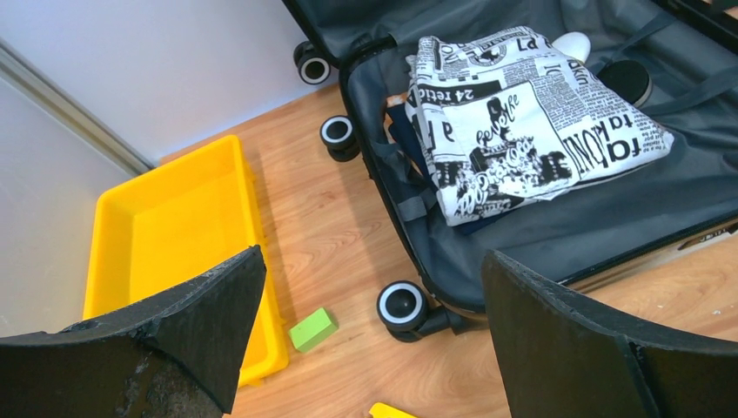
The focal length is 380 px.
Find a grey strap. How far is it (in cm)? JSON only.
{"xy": [721, 83], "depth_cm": 39.3}
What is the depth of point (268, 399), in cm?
42.5
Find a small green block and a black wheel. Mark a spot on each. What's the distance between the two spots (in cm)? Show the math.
Small green block: at (316, 326), depth ≈ 42.9 cm
Black wheel: at (400, 300), depth ≈ 39.5 cm
Gap across the image ≈ 10.2 cm
Depth gap = 42.9 - 39.5 = 3.4 cm
Distance = √(gap across the image² + depth gap²) = √(10.2² + 3.4²) = 10.8 cm
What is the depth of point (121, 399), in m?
0.064
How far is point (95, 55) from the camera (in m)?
0.546
